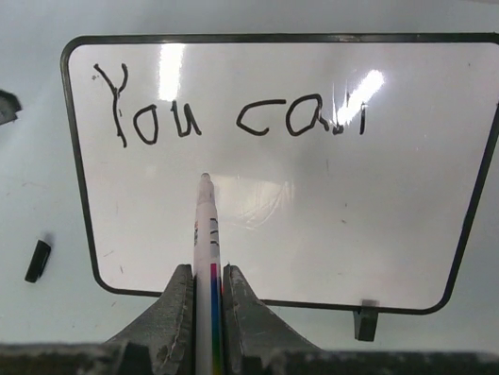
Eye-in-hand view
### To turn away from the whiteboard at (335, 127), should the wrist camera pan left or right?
left

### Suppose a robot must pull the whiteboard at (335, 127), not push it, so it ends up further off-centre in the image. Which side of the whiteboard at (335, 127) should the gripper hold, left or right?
right

